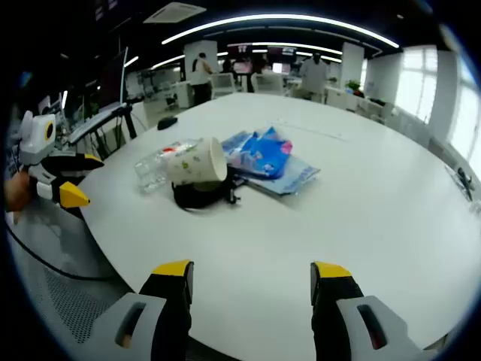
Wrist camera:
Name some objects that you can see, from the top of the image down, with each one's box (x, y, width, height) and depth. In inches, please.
1. white office chair: [210, 73, 27, 26]; 93.2 in
2. white office chair: [252, 74, 32, 22]; 82.0 in
3. black computer mouse: [157, 117, 20, 13]; 20.2 in
4. blue plastic package: [222, 127, 70, 52]; 12.6 in
5. white paper cup: [167, 138, 60, 47]; 8.4 in
6. clear plastic bottle: [135, 150, 31, 43]; 9.9 in
7. light blue plastic packet: [247, 155, 73, 41]; 10.9 in
8. black strap: [172, 167, 75, 42]; 9.8 in

